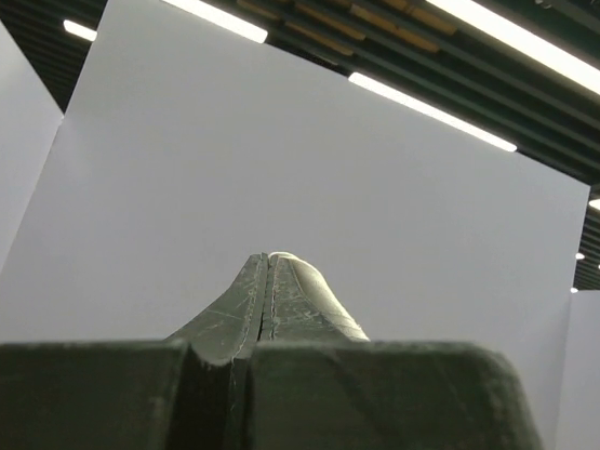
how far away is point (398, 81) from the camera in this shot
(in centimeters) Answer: Approximately 247.5 cm.
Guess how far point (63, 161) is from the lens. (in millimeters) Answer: Point (63, 161) sits about 702 mm away.
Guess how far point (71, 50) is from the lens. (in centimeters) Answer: Approximately 282.1 cm.
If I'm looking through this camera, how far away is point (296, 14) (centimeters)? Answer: 200.8 cm or so.
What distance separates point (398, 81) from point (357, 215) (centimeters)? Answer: My estimate is 185.3 cm.
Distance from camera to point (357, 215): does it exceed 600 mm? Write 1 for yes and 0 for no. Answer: 1
